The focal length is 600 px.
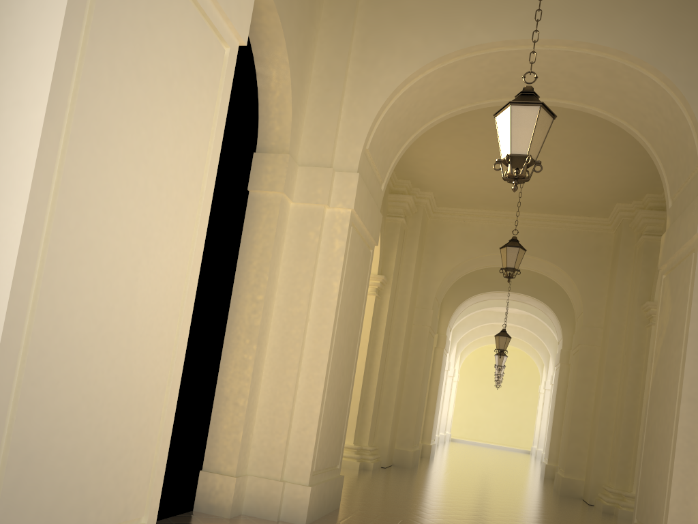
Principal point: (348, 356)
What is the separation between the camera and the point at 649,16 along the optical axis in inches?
247

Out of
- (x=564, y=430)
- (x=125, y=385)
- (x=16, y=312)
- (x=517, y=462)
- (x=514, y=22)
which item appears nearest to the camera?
(x=16, y=312)

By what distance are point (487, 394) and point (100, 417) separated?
3904 centimetres

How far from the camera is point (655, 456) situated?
21.1ft

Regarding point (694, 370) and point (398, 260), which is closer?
point (694, 370)

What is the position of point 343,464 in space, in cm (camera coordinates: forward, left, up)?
(1276, 12, -230)

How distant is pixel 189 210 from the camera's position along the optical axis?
351 cm

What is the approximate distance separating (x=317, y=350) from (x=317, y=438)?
99cm

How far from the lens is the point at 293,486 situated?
658 cm

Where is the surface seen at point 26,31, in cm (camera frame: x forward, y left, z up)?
(246, 133, 134)

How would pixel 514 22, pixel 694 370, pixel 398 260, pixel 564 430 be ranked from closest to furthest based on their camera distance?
pixel 694 370
pixel 514 22
pixel 398 260
pixel 564 430

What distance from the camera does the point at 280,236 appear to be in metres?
6.73

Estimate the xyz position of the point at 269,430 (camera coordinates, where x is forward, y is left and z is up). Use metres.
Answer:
(6.66, 0.89, -0.82)

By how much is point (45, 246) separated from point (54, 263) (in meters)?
0.08

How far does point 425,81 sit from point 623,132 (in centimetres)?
483

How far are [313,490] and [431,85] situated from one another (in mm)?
4999

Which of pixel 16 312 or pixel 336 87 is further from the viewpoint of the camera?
pixel 336 87

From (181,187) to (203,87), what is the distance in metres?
0.62

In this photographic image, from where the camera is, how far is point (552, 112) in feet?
15.7

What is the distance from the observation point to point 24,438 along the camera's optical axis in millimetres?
2507

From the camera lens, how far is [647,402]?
23.3 feet

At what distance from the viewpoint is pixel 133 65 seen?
9.41 feet

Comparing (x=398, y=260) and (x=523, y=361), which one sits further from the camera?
(x=523, y=361)
